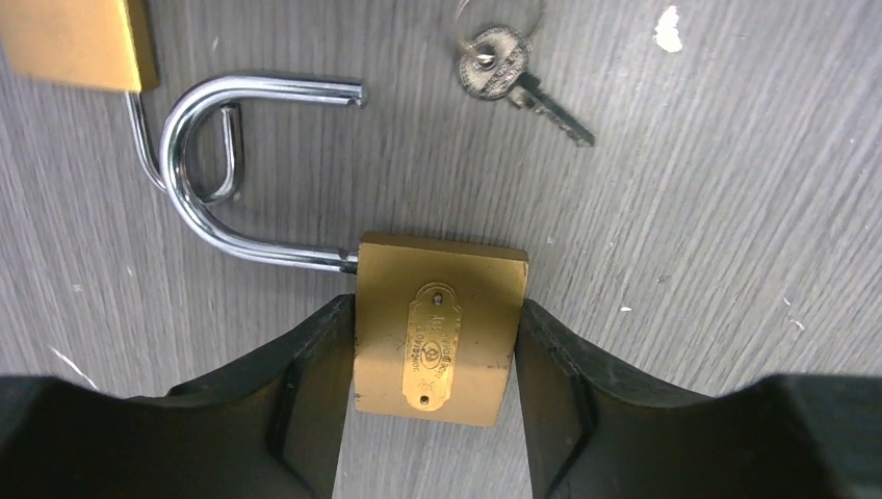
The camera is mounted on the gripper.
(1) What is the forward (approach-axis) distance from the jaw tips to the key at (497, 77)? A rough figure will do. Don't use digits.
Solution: three centimetres
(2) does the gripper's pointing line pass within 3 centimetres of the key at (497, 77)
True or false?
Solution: false
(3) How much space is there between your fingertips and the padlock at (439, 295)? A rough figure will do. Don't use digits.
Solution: two centimetres
